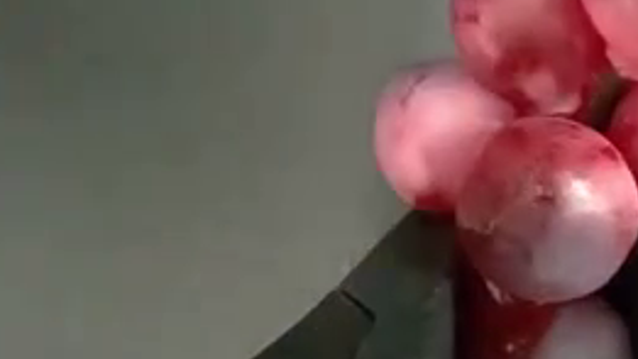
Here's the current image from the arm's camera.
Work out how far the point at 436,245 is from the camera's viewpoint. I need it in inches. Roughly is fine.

3 inches

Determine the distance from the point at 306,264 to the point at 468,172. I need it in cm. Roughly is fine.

12 centimetres

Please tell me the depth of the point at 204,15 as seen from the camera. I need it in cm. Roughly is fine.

20 centimetres

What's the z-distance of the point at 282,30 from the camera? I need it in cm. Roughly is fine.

20 centimetres

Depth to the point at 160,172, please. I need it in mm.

209 millimetres

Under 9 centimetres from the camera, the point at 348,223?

No

